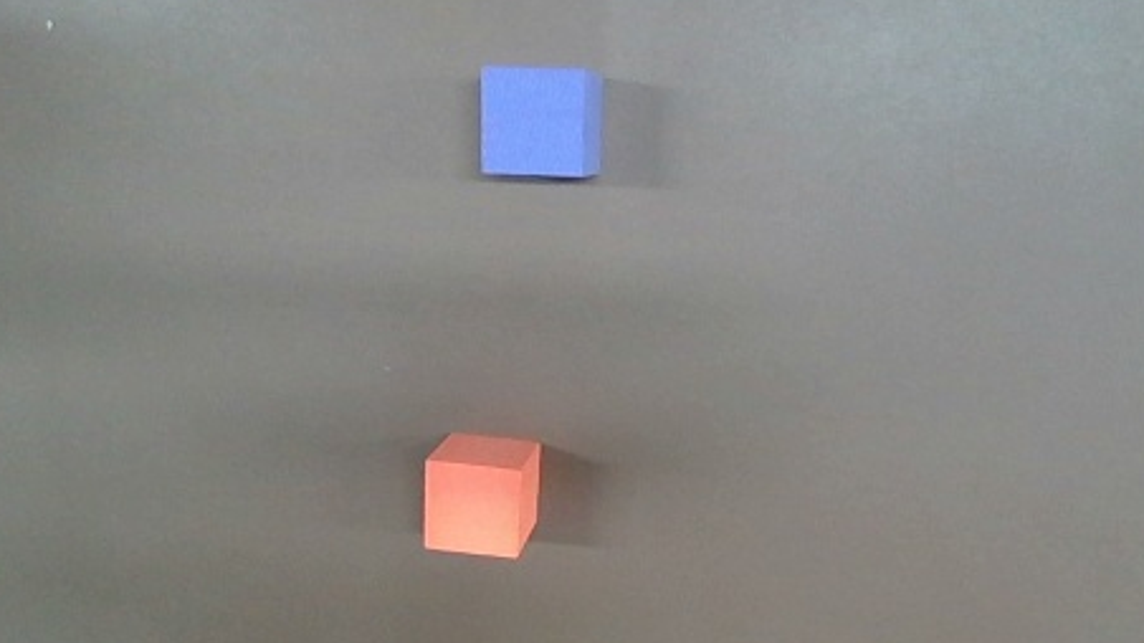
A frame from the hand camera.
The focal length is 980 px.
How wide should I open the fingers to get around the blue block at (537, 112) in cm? 6.9 centimeters
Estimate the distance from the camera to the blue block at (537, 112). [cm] 56.1 centimeters
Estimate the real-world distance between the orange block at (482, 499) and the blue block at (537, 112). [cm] 24.0 centimeters
